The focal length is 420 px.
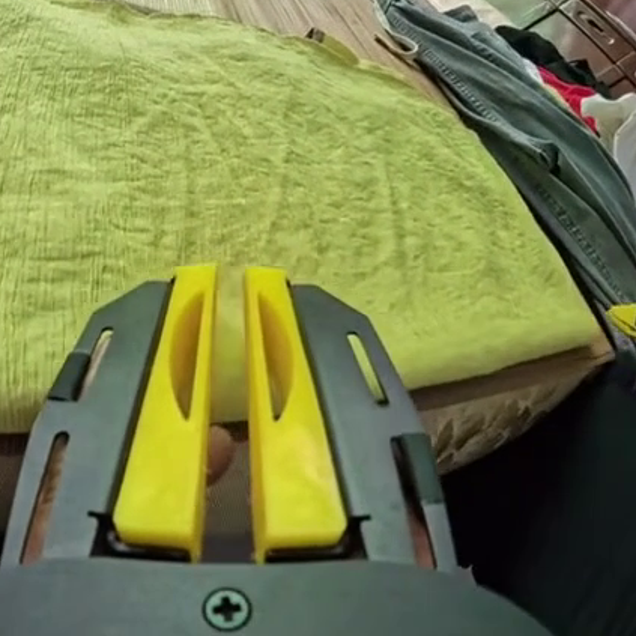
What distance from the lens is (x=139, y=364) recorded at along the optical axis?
8.5cm

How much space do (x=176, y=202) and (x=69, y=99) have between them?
10.4cm

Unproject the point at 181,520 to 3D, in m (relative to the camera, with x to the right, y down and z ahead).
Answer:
(-0.021, 0.033, 0.062)

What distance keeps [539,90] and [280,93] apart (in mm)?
463

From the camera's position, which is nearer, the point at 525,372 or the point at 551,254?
the point at 525,372

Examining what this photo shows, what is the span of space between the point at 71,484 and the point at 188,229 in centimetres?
18.7

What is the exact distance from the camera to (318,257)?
0.268 meters

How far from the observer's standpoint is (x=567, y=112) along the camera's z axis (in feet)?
1.790

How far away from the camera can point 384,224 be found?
31.6 cm

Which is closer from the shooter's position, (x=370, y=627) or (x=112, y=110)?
(x=370, y=627)

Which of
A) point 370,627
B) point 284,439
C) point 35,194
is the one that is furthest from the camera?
point 35,194

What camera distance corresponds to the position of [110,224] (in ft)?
0.657

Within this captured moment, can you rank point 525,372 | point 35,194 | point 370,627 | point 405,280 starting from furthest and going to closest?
point 525,372 → point 405,280 → point 35,194 → point 370,627

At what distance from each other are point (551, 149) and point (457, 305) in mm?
371

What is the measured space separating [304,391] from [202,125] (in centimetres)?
24.6

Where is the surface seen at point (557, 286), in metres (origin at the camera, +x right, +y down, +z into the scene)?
(0.261, -0.029, 0.431)

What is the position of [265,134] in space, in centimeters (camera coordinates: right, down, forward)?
(-3.6, -13.6, 29.6)

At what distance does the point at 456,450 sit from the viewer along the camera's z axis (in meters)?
0.354

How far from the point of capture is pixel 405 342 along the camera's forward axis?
27.3cm

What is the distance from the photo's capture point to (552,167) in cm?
52.9

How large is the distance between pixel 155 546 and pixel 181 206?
0.676 ft

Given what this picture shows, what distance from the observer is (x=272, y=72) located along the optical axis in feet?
1.122

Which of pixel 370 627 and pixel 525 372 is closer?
pixel 370 627
